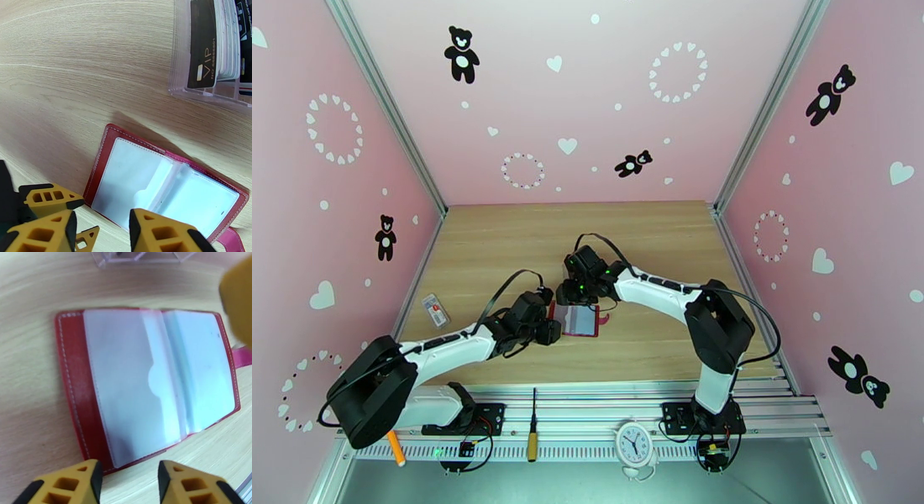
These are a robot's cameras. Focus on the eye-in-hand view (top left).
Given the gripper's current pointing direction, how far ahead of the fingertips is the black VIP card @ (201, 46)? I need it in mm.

40 millimeters

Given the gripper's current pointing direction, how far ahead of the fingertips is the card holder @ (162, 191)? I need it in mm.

44 millimeters

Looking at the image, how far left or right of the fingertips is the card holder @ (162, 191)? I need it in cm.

right by 5.3 centimeters

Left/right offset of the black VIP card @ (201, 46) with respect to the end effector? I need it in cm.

right by 6.0 centimeters

